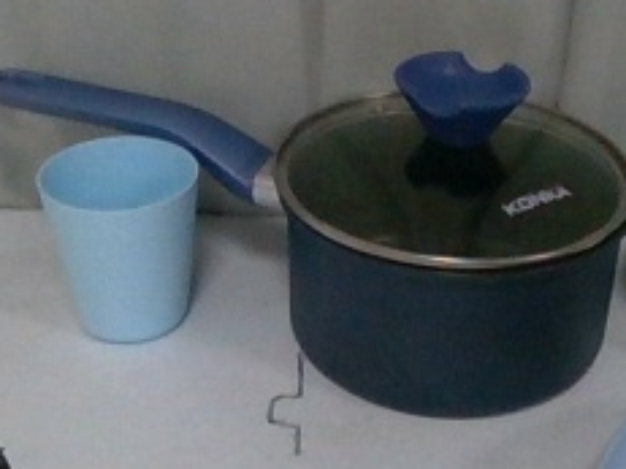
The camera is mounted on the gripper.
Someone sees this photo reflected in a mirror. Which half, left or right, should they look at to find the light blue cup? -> Right.
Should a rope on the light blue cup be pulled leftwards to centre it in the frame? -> No.
